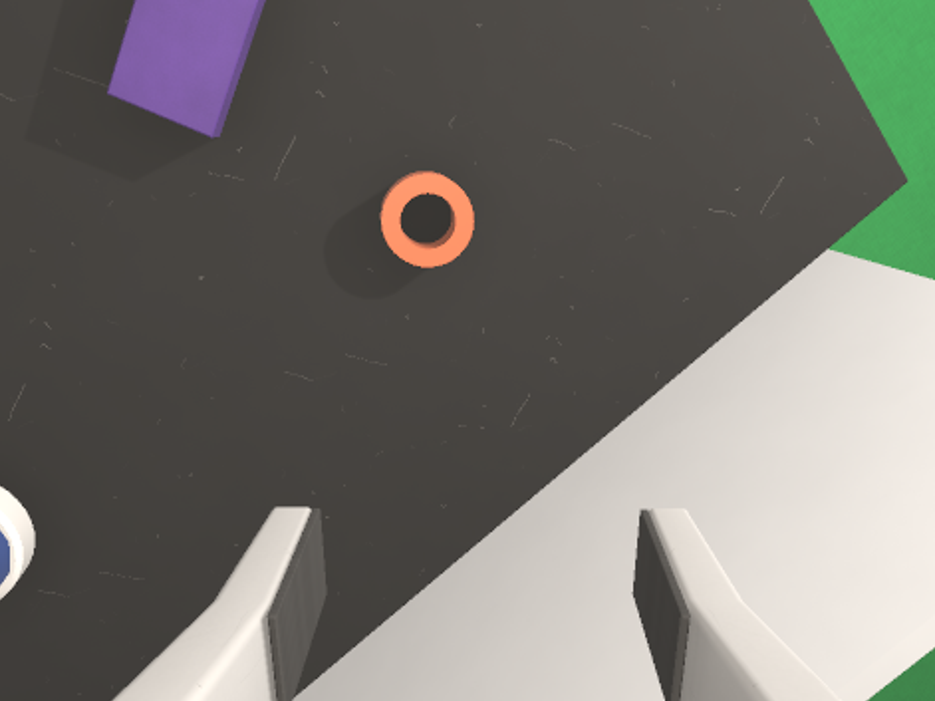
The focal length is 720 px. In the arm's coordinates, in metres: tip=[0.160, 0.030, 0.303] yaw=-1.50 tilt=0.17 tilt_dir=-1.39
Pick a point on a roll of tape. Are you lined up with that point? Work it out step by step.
Roll of tape: at (443, 245)
Where the gripper would land: (398, 258)
Gap right in the picture ≈ 0.026 m
Gap up in the picture ≈ 0.011 m
Picture right, in the arm's axes = (cos(yaw), sin(yaw)) = (cos(-1.50), sin(-1.50)) = (0.071, -0.997)
Picture up, in the arm's axes = (-sin(yaw), cos(yaw)) = (0.997, 0.071)
Move = gap right × picture right + gap up × picture up = 0.026 × (0.071, -0.997) + 0.011 × (0.997, 0.071) = (0.013, -0.025) m
New position = tip + move = (0.160, 0.030) + (0.013, -0.025) = (0.173, 0.005) m
Length of the move = √(0.013² + (-0.025)²) = 0.028 m
Lined up (within 0.02 m)? 0.028 ≥ 0.02, so no
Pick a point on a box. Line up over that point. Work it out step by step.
Box: at (189, 42)
Where the gripper would land: (398, 258)
Gap right in the picture ≈ -0.101 m
Gap up in the picture ≈ 0.115 m
Picture right, in the arm's axes = (cos(yaw), sin(yaw)) = (cos(-1.50), sin(-1.50)) = (0.071, -0.997)
Picture up, in the arm's axes = (-sin(yaw), cos(yaw)) = (0.997, 0.071)
Move = gap right × picture right + gap up × picture up = -0.101 × (0.071, -0.997) + 0.115 × (0.997, 0.071) = (0.107, 0.109) m
New position = tip + move = (0.160, 0.030) + (0.107, 0.109) = (0.267, 0.139) m
Length of the move = √(0.107² + 0.109²) = 0.153 m
Lined up before moving (within 0.02 m)? 0.153 ≥ 0.02, so no
